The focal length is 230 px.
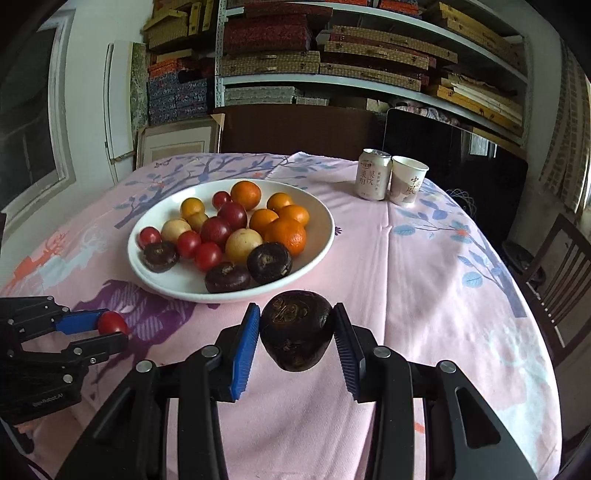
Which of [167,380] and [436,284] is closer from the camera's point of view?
[167,380]

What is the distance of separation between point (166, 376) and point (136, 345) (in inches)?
5.46

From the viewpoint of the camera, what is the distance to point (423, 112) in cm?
90.7

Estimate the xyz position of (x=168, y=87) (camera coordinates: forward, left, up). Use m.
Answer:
(1.033, 0.853, 1.089)

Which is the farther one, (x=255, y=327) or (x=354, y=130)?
(x=354, y=130)

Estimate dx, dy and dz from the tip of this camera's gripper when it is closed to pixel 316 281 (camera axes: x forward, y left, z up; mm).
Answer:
(110, -20, 5)

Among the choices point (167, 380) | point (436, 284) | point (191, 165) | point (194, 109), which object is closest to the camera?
point (167, 380)

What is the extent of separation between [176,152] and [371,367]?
4.747 ft

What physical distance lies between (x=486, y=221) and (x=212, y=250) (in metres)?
1.446

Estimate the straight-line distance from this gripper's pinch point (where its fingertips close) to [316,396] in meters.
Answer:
0.072

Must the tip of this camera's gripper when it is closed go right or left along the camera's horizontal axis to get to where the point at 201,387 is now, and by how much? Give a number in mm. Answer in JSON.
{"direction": "left", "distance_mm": 31}

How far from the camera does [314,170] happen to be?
0.516 metres

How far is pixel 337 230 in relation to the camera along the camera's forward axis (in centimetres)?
32.0

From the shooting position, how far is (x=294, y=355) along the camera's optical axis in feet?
0.340

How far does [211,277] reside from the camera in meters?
0.192

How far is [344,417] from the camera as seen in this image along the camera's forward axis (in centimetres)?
12.7

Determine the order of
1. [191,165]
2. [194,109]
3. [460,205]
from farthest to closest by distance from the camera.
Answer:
[194,109]
[460,205]
[191,165]

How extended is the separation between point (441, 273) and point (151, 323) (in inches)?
13.07

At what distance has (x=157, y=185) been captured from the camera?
440mm

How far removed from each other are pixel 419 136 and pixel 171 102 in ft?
4.923

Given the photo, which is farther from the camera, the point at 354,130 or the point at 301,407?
the point at 354,130

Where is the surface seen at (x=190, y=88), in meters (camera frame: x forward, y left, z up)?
(1.043, 0.670, 1.029)

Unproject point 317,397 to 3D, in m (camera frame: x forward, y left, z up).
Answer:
(0.141, -0.015, -0.106)

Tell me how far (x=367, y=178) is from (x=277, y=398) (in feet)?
1.224

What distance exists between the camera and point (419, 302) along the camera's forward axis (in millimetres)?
211

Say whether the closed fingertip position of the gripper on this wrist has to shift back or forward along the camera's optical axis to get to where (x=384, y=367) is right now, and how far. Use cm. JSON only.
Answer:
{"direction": "back", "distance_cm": 6.1}

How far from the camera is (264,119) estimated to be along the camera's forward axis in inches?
41.62
